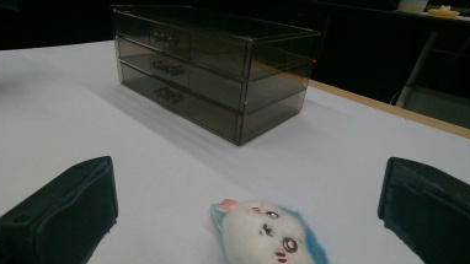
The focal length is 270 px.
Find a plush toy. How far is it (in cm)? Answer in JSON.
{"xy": [271, 249], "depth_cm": 13.3}
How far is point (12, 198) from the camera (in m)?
0.194
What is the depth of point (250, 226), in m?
0.143
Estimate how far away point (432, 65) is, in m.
1.362
